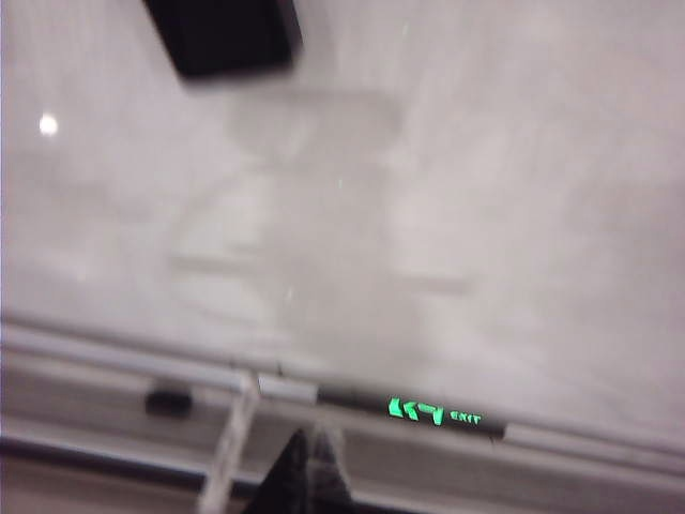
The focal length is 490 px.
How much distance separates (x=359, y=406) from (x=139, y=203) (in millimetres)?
230

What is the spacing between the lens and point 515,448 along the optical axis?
40.4 cm

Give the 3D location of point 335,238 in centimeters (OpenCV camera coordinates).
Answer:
(-0.8, -1.1, 28.8)

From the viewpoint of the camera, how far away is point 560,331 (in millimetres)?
325

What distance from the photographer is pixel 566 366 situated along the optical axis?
0.353m

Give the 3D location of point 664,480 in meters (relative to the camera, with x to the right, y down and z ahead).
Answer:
(0.265, 0.188, 0.409)

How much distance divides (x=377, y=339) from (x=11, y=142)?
25.4 cm

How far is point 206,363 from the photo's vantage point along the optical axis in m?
0.389

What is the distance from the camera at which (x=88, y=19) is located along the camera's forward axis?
0.209 m

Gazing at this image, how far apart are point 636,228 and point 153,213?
0.883ft

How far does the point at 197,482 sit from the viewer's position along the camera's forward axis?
0.344m

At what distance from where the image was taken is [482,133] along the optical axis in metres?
0.228

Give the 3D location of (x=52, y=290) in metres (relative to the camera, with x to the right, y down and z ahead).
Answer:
(-0.215, 0.025, 0.356)

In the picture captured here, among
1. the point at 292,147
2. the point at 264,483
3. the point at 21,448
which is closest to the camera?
the point at 264,483

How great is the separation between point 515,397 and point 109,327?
0.323 metres

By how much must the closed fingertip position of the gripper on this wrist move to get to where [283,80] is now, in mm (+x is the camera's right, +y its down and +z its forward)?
(-20, -124, 109)

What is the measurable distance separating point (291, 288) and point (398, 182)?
11.3cm

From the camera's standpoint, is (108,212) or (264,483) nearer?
(264,483)

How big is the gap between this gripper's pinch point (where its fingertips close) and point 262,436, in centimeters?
27.6

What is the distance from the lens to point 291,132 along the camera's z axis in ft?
0.783

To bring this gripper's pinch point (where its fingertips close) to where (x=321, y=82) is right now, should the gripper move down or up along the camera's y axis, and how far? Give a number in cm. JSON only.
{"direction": "up", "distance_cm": 12.2}

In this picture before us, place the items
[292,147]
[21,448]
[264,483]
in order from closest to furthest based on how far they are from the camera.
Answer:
[264,483], [292,147], [21,448]

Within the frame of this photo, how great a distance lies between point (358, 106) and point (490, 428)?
0.301 metres

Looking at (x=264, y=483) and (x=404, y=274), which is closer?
(x=264, y=483)

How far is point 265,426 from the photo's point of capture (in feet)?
1.222

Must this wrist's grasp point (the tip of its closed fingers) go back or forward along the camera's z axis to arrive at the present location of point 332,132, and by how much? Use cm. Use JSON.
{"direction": "forward", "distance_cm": 12.5}
